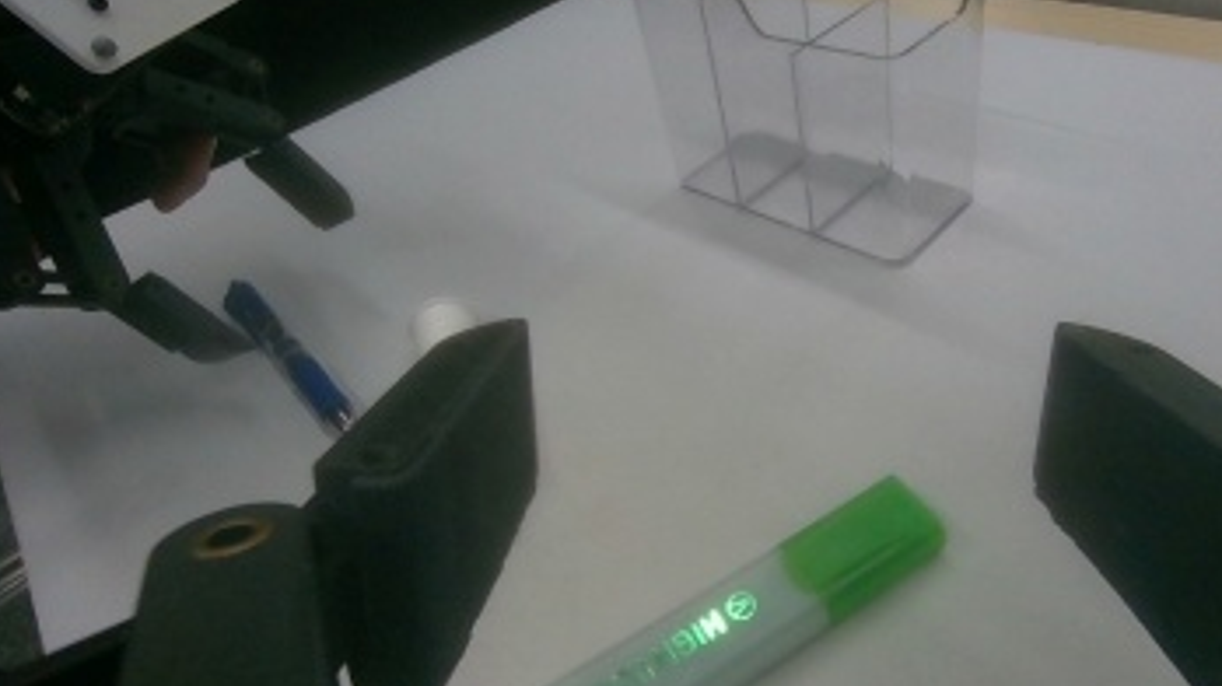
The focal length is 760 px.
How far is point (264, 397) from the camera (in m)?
0.305
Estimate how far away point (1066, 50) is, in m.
0.405
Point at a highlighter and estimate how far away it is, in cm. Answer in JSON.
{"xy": [747, 621], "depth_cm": 18.7}
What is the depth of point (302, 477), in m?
0.269
